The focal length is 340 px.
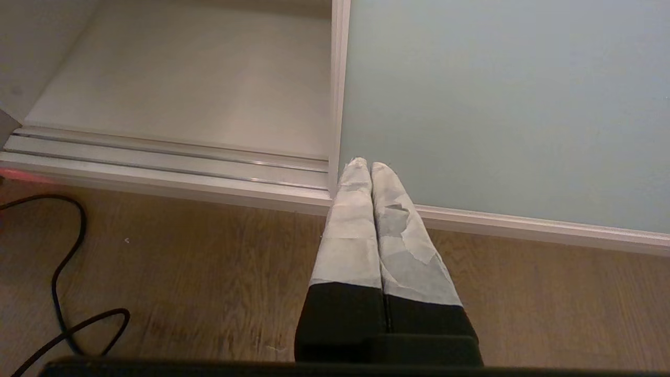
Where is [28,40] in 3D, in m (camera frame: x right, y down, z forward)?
(-0.654, -0.316, 0.714)

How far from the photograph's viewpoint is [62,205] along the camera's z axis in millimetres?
727

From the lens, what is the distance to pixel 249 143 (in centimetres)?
72.9

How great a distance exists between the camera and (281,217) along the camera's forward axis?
0.741 metres

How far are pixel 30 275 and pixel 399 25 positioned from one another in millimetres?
816

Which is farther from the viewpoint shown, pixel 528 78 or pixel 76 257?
pixel 76 257

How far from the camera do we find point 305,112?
2.524 feet

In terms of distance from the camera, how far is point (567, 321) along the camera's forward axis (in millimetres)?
674

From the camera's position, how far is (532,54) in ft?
1.096

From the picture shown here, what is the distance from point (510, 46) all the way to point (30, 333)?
0.890 metres

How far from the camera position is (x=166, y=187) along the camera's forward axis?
0.724 m

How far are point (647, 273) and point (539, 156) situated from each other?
504 mm

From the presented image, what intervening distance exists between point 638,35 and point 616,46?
0.053 ft

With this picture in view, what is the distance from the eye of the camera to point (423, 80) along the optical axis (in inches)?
14.87

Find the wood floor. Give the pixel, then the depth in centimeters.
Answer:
[157,273], 67.7 centimeters

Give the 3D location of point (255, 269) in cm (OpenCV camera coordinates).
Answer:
(-16.5, 16.3, 69.0)

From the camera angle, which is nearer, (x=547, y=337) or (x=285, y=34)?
(x=547, y=337)

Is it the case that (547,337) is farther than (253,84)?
No
